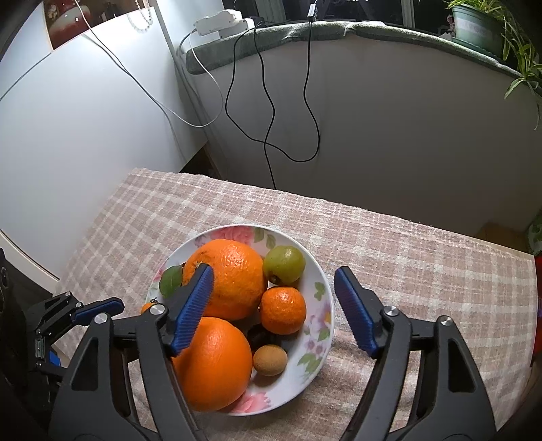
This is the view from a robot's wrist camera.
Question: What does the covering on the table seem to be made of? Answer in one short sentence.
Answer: It seems to be made of woven fabric with a checked pattern.

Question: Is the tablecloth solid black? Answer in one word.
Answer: No

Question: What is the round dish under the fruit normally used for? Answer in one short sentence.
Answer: It is normally used for holding or serving food.

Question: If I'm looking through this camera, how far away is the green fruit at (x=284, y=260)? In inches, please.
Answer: The camera sees the green fruit at (x=284, y=260) at a depth of 6.1 in.

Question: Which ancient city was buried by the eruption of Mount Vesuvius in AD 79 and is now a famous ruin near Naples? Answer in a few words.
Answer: Pompeii

